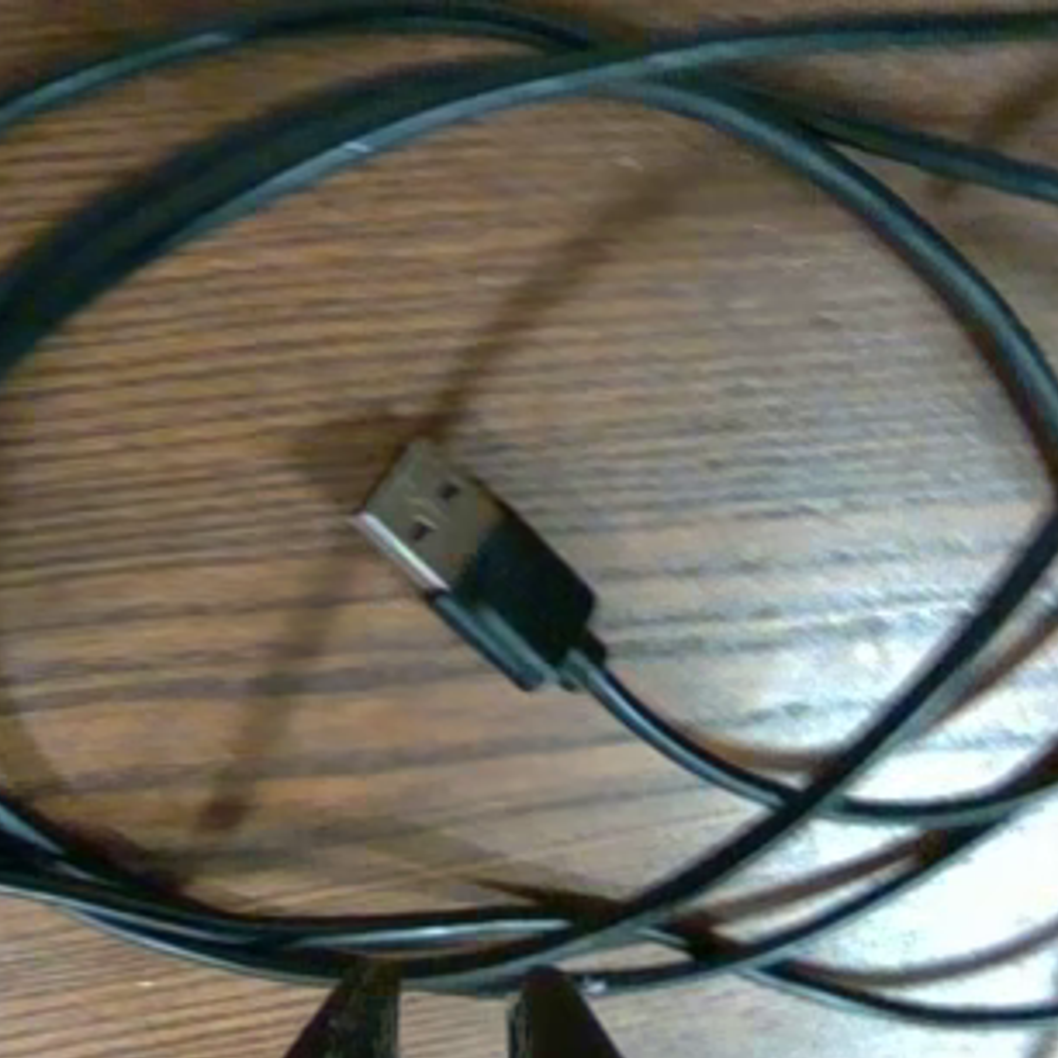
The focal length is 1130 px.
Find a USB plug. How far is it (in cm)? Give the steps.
Pixel: (503, 589)
Endpoints: (388, 473), (572, 656)
Size in pixels = √((572 − 388)² + (656 − 473)²) = 260 px
Real size ≈ 3.0 cm
Distance = focal length × real size ÷ size in pixels = 1130 × 3.0 ÷ 260 = 13.0 cm
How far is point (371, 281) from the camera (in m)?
0.120
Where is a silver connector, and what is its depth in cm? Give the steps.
Pixel: (427, 516)
Endpoints: (385, 478), (474, 555)
Size in pixels = √((474 − 385)² + (555 − 478)²) = 118 px
Real size ≈ 1.3 cm
Distance = focal length × real size ÷ size in pixels = 1130 × 1.3 ÷ 118 = 12.4 cm
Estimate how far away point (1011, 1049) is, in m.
0.182
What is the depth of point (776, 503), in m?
0.140
